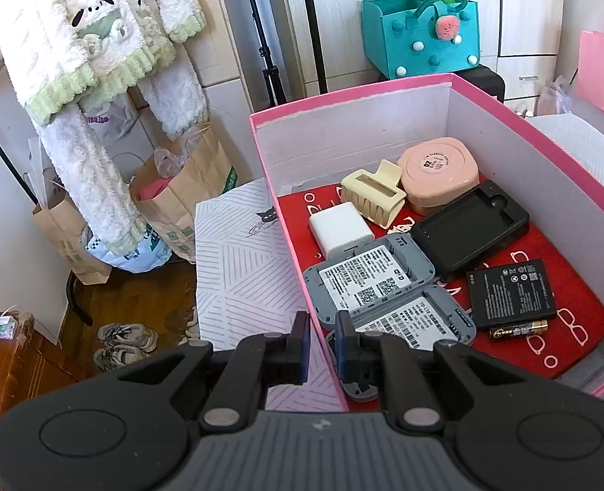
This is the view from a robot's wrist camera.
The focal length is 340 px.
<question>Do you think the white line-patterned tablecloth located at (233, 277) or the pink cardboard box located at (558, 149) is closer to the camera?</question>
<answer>The pink cardboard box</answer>
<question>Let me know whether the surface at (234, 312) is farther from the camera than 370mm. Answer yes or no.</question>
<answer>No</answer>
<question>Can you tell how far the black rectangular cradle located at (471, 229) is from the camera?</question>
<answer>24.8cm</answer>
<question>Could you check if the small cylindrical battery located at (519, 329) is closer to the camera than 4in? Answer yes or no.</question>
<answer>No</answer>
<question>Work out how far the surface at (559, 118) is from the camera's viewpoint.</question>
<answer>39.3cm</answer>
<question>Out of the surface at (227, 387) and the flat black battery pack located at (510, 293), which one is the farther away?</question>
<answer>The flat black battery pack located at (510, 293)</answer>
